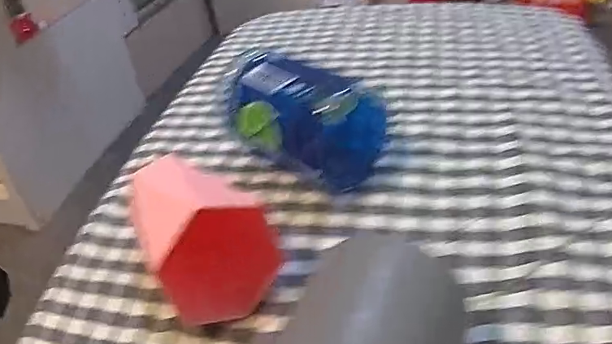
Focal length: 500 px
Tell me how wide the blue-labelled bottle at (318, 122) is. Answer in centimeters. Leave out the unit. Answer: 6.3
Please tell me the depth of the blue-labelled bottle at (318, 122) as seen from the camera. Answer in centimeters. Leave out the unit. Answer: 27.2
